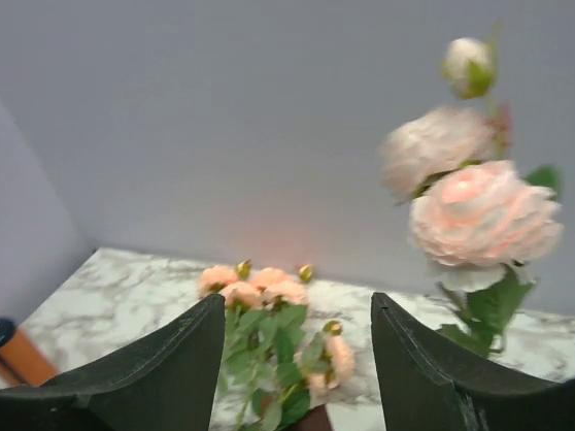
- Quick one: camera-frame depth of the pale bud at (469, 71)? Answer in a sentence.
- From the lens, the pale bud at (469, 71) is about 205 millimeters away.
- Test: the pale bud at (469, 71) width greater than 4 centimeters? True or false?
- false
